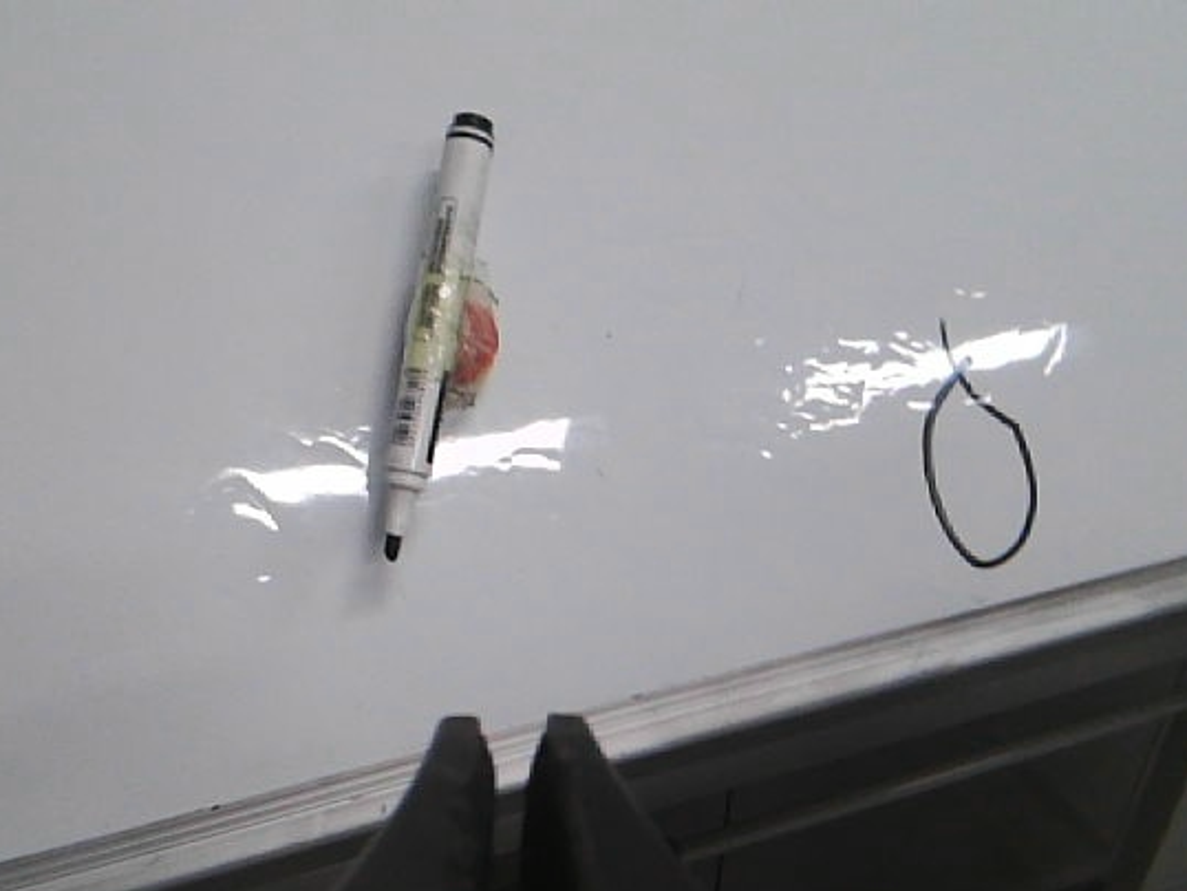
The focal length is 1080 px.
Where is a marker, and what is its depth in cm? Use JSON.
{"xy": [435, 314], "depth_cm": 32.4}
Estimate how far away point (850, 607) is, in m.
0.387
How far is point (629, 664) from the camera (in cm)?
36.3
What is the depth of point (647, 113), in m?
0.375
